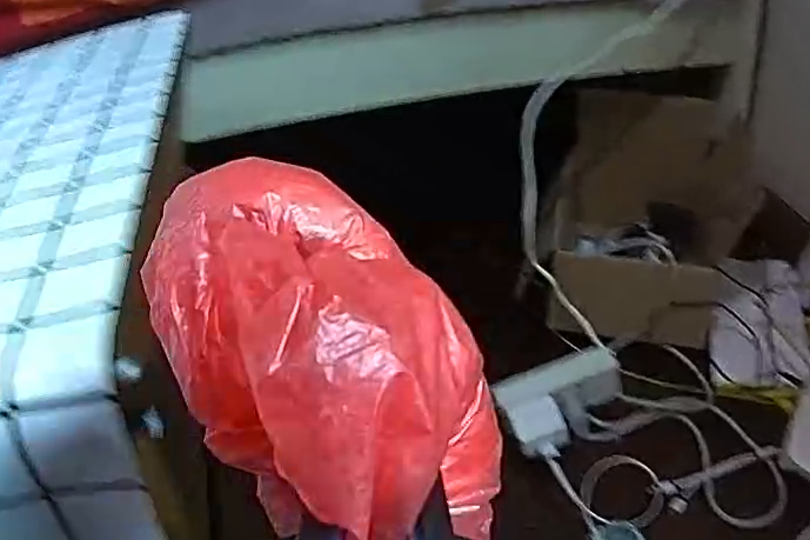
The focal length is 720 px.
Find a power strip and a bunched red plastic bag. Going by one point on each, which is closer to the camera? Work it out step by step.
Power strip: pixel (559, 394), depth: about 71.4 cm
Bunched red plastic bag: pixel (323, 359), depth: about 10.2 cm
Depths: 10.2 < 71.4
Closer: bunched red plastic bag
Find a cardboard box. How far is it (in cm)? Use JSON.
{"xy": [641, 288], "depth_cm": 78.0}
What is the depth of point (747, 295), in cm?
79.8
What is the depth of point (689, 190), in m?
0.932
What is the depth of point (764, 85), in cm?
87.2
